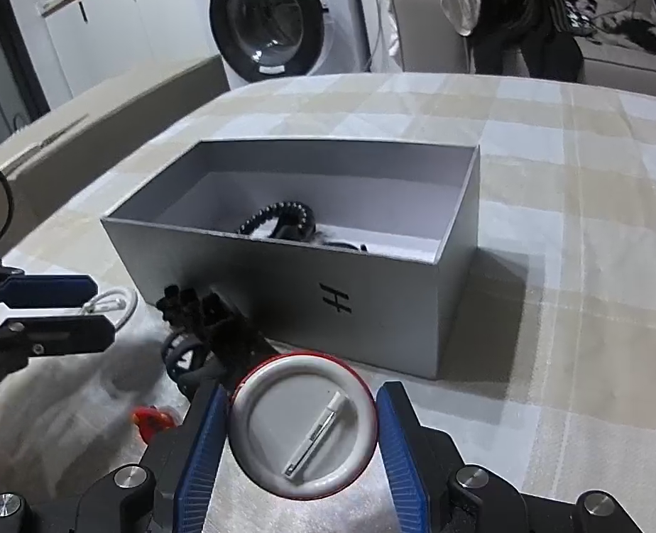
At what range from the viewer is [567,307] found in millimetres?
199

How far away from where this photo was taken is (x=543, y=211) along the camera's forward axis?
10.39 inches

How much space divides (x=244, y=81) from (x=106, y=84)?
2.660 ft

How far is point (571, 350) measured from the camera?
0.180m

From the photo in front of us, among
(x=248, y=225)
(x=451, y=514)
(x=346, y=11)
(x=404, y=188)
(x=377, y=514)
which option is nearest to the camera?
(x=451, y=514)

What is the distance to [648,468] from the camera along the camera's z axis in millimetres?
126

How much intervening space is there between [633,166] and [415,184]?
215mm

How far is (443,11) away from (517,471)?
3.575 ft

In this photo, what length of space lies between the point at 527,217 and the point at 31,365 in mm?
335

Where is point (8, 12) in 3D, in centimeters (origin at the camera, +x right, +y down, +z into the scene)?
(-166.4, -137.6, 155.5)

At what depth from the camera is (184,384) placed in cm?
17.7

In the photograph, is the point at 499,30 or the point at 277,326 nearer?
the point at 277,326

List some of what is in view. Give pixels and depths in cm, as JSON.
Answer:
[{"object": "checked cloth", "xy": [647, 240], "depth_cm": 22.3}, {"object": "beige sofa", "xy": [610, 50], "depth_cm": 87.8}]

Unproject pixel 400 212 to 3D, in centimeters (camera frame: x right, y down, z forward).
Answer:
(4.3, -3.2, 25.5)

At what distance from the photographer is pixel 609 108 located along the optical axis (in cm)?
38.3

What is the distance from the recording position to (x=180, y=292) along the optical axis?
0.200 m

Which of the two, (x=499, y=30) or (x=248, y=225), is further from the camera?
(x=499, y=30)

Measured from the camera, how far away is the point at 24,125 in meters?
1.909
